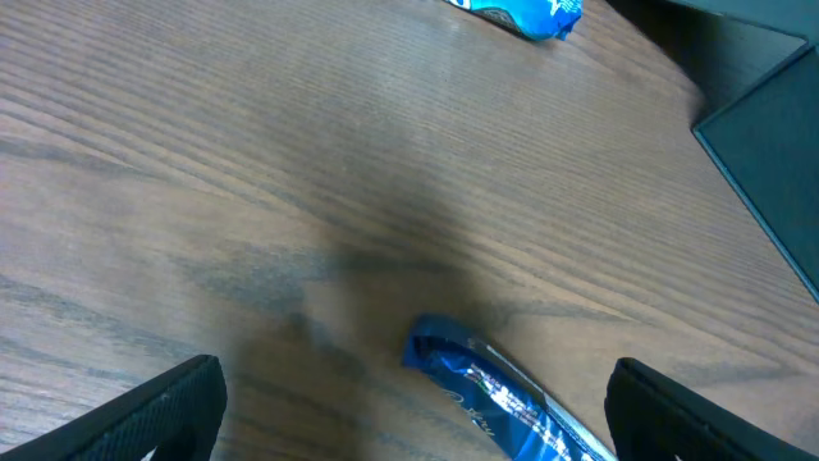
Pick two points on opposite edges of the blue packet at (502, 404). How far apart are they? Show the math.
Actual size ≈ 3.1 cm
Opposite edges: (481, 428), (527, 377)
Size in the image = sqrt((527 - 481)^2 + (428 - 377)^2) = 69 px
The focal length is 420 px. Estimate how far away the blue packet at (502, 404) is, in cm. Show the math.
Distance from the camera = focal length * actual size / size in the image = 420 * 3.1 / 69 = 18.9 cm
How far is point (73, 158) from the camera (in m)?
0.190
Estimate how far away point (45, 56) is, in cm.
20.4
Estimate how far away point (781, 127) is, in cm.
24.9
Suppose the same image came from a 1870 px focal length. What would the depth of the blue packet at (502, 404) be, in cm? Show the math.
Distance from the camera = focal length * actual size / size in the image = 1870 * 3.1 / 69 = 84.0 cm
